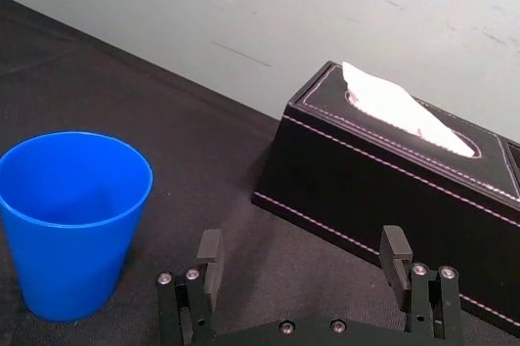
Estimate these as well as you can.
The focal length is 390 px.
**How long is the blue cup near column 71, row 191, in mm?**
Maybe 89 millimeters.

